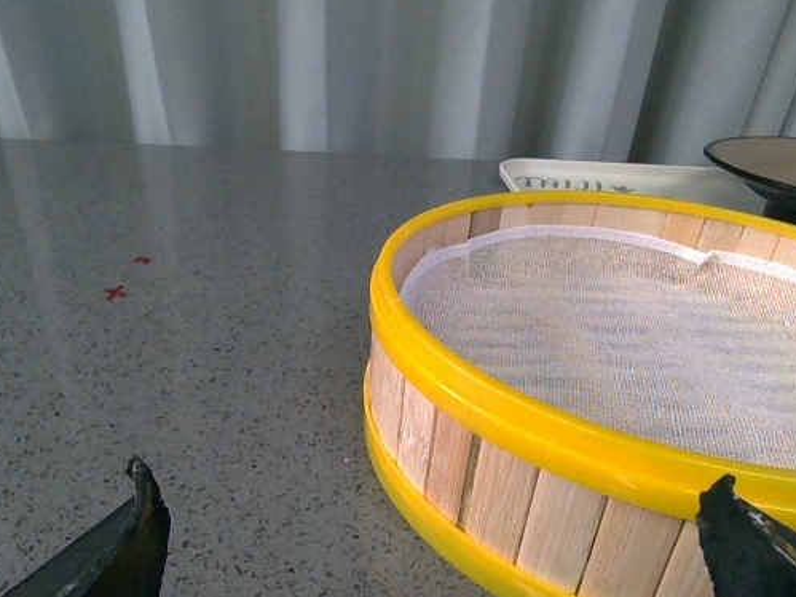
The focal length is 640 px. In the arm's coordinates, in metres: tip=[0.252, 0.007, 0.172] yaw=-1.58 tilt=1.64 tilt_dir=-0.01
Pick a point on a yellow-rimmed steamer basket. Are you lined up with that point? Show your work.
Yellow-rimmed steamer basket: pixel (565, 511)
Going straight down, the gripper lands: below the picture
Gap right in the picture ≈ 0.043 m
Gap up in the picture ≈ 0.050 m
Picture right, in the arm's axes = (cos(yaw), sin(yaw)) = (cos(-1.58), sin(-1.58)) = (-0.009, -1.000)
Picture up, in the arm's axes = (-sin(yaw), cos(yaw)) = (1.000, -0.009)
Move = gap right * picture right + gap up * picture up = 0.043 * (-0.009, -1.000) + 0.050 * (1.000, -0.009) = (0.050, -0.043) m
Goal = tip + move = (0.252, 0.007) + (0.050, -0.043) = (0.302, -0.036) m
Length of the move = sqrt(0.050^2 + (-0.043)^2) = 0.066 m
Lined up (within 0.02 m)? 0.066 >= 0.02, so no
